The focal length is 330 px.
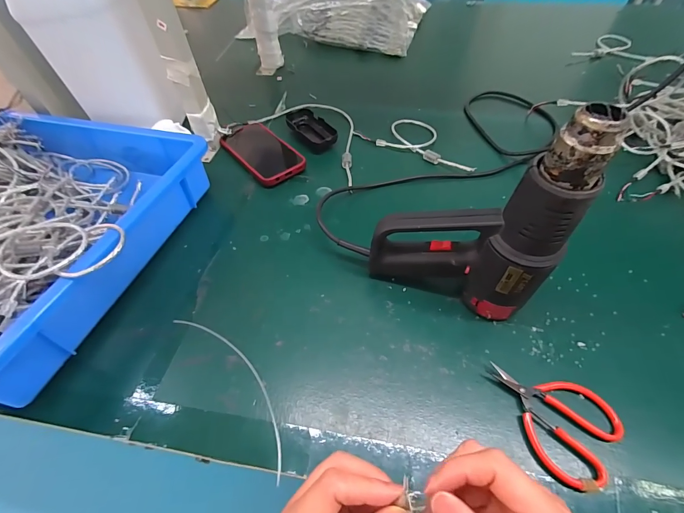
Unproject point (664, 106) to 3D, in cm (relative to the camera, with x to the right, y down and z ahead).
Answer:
(54.3, -25.2, 55.8)

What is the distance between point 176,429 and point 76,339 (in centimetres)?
14.2

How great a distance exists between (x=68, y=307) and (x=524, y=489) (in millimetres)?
390

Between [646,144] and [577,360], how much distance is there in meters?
0.410

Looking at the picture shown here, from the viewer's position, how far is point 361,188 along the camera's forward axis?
50.8cm

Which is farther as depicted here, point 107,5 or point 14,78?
point 14,78

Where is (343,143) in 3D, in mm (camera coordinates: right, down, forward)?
(2, -199, 585)

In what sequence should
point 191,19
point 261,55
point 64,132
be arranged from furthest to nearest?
1. point 191,19
2. point 261,55
3. point 64,132

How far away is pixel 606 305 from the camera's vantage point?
0.384m

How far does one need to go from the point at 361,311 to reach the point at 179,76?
423 millimetres

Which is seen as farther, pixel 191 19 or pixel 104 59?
pixel 191 19

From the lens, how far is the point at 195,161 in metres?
0.453

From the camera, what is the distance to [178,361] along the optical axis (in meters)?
0.354

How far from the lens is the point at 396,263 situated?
37.8cm

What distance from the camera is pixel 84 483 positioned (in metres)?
1.415

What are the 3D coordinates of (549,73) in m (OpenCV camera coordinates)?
(0.824, -0.727, 1.316)

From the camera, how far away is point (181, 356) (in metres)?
0.357

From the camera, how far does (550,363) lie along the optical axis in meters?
0.346

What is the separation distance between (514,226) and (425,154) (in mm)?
296

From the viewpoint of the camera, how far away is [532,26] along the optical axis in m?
1.312

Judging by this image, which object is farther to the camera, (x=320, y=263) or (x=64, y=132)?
(x=64, y=132)

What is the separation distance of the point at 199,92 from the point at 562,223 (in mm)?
515

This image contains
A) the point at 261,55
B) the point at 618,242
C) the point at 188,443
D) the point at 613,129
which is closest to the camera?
the point at 613,129
